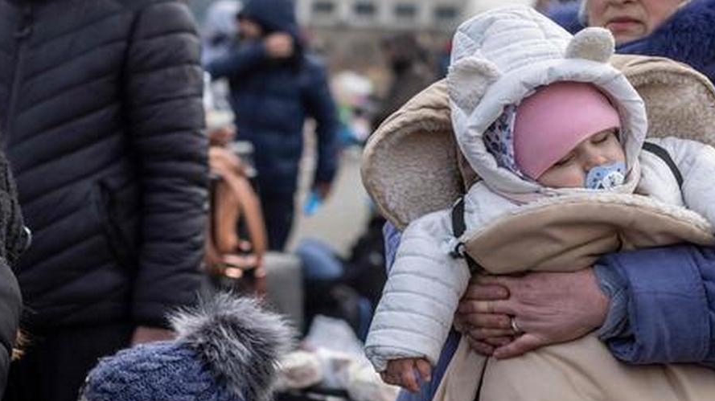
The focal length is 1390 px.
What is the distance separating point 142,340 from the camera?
3.45 m

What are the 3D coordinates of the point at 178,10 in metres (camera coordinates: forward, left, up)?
(3.47, 0.44, 0.47)

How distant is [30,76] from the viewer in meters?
3.41

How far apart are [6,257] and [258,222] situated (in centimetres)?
245

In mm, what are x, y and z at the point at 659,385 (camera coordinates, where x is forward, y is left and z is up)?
(2195, -477, -293)

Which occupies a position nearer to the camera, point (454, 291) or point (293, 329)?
point (454, 291)

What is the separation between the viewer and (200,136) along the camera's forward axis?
11.5ft

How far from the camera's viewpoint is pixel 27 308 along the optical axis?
10.7 ft

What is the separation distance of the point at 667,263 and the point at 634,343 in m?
0.14

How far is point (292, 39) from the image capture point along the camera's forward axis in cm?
727

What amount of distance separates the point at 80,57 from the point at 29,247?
1.57ft

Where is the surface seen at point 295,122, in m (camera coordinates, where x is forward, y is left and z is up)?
(7.40, 0.33, 0.41)

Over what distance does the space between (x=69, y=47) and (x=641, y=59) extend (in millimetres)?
1605

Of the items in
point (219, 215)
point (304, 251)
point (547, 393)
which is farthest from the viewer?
point (304, 251)

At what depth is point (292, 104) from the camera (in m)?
7.39

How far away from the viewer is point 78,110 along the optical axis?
11.1 feet

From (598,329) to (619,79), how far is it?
1.30 ft

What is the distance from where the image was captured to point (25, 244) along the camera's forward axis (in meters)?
2.31

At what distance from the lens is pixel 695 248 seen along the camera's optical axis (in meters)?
2.19

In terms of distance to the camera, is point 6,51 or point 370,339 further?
point 6,51

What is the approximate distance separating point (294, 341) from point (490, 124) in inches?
34.2

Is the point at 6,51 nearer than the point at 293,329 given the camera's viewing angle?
No

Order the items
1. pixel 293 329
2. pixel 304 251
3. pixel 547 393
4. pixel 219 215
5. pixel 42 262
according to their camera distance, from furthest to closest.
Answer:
pixel 304 251 > pixel 219 215 > pixel 42 262 > pixel 293 329 > pixel 547 393
